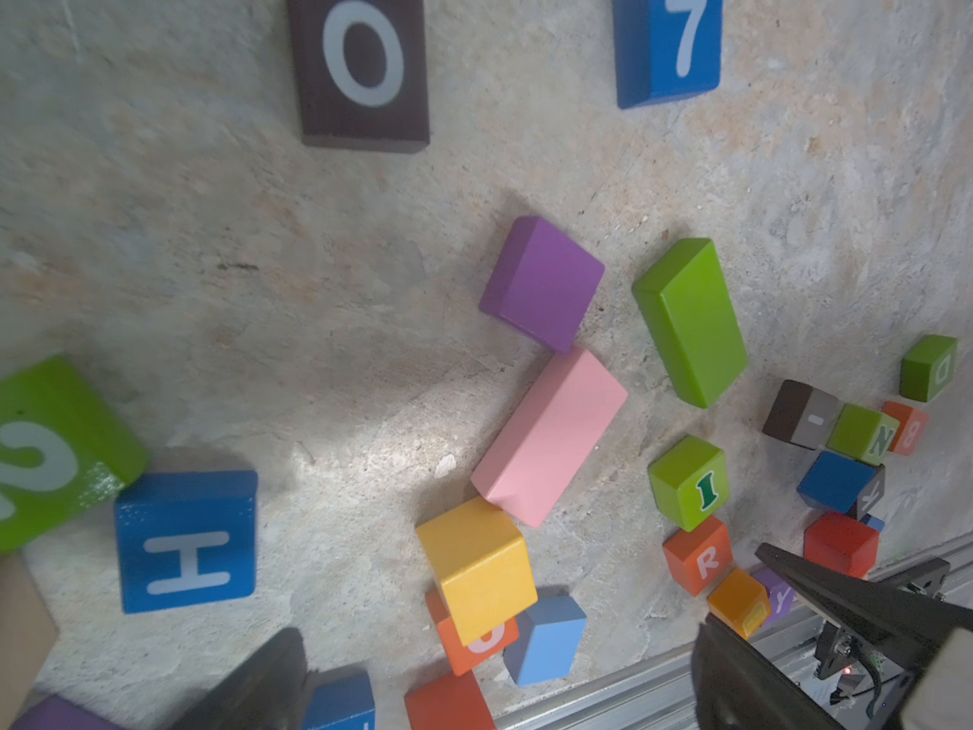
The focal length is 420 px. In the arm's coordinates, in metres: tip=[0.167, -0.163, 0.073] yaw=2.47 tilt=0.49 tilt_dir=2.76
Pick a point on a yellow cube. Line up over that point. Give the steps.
Yellow cube: at (475, 547)
Spot straight below the gripper: (420, 499)
Offset right in the picture ≈ 0.010 m
Offset up in the picture ≈ -0.006 m
Picture right, in the arm's axes = (cos(yaw), sin(yaw)) = (cos(2.47), sin(2.47)) = (-0.783, 0.622)
Picture up, in the arm's axes = (-sin(yaw), cos(yaw)) = (-0.622, -0.783)
Move = offset right × picture right + offset up × picture up = 0.010 × (-0.783, 0.622) + (-0.006) × (-0.622, -0.783) = (-0.004, 0.011) m
Goal = tip + move = (0.167, -0.163) + (-0.004, 0.011) = (0.163, -0.152) m
Length of the move = √((-0.004)² + 0.011²) = 0.012 m
Lined up already (within 0.02 m)? 0.012 < 0.02, so yes
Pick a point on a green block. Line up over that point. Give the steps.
Green block: at (681, 294)
Spot straight below the gripper: (420, 499)
Offset right in the picture ≈ 0.096 m
Offset up in the picture ≈ 0.062 m
Picture right, in the arm's axes = (cos(yaw), sin(yaw)) = (cos(2.47), sin(2.47)) = (-0.783, 0.622)
Picture up, in the arm's axes = (-sin(yaw), cos(yaw)) = (-0.622, -0.783)
Move = offset right × picture right + offset up × picture up = 0.096 × (-0.783, 0.622) + 0.062 × (-0.622, -0.783) = (-0.114, 0.011) m
Goal = tip + move = (0.167, -0.163) + (-0.114, 0.011) = (0.053, -0.152) m
Length of the move = √((-0.114)² + 0.011²) = 0.115 m
Lined up already (within 0.02 m)? 0.115 ≥ 0.02, so no
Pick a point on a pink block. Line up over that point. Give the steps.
Pink block: at (555, 428)
Spot straight below the gripper: (420, 499)
Offset right in the picture ≈ 0.044 m
Offset up in the picture ≈ 0.022 m
Picture right, in the arm's axes = (cos(yaw), sin(yaw)) = (cos(2.47), sin(2.47)) = (-0.783, 0.622)
Picture up, in the arm's axes = (-sin(yaw), cos(yaw)) = (-0.622, -0.783)
Move = offset right × picture right + offset up × picture up = 0.044 × (-0.783, 0.622) + 0.022 × (-0.622, -0.783) = (-0.048, 0.010) m
Goal = tip + move = (0.167, -0.163) + (-0.048, 0.010) = (0.119, -0.153) m
Length of the move = √((-0.048)² + 0.010²) = 0.049 m
Lined up already (within 0.02 m)? 0.049 ≥ 0.02, so no
